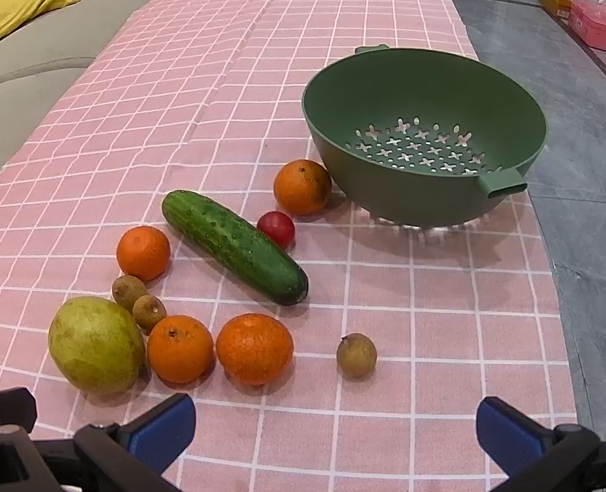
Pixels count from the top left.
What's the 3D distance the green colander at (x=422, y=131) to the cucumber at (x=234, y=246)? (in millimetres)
Approx. 240 millimetres.
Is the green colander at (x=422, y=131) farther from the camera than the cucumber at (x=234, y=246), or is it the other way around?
The green colander.
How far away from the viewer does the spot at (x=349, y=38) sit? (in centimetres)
Approx. 59.9 centimetres.
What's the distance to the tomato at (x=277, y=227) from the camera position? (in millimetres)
Approx. 331 millimetres.
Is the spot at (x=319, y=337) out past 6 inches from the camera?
Yes.
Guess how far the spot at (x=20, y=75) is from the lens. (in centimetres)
Approx. 75.1 centimetres.
